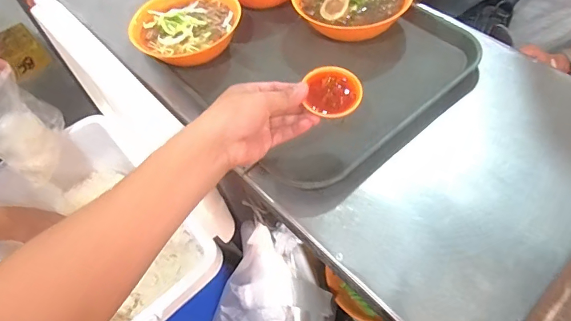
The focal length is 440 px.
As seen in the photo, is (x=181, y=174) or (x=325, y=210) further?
(x=325, y=210)

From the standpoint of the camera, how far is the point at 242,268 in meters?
0.68

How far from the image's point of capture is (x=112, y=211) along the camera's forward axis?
371 millimetres

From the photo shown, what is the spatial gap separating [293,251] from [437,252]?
0.23 meters

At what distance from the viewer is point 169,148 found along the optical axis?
16.30 inches

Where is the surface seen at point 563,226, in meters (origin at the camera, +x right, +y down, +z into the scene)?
(0.286, 0.068, 0.425)

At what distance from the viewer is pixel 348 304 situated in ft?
2.32

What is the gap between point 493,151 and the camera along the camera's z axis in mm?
515

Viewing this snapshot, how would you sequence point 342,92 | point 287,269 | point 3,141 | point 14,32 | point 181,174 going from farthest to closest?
point 14,32 > point 3,141 > point 287,269 > point 342,92 > point 181,174

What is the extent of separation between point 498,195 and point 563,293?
4.79 inches

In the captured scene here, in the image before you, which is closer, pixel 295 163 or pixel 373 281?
pixel 373 281

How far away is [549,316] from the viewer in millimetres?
380

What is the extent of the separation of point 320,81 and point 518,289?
0.964 ft

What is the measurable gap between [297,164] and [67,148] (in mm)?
521

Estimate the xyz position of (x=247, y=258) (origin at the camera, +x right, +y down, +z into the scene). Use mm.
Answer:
(-54, 144, 658)

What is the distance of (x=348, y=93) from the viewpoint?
1.596 ft

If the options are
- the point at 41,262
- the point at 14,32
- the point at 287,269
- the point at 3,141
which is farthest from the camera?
the point at 14,32

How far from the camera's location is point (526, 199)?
0.46 m

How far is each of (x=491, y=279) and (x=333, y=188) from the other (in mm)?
189

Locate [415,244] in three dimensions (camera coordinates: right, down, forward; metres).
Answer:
(0.138, 0.090, 0.456)

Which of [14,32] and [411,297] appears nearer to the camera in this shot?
[411,297]

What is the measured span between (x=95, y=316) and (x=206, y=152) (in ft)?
0.52

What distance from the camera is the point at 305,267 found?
0.63m
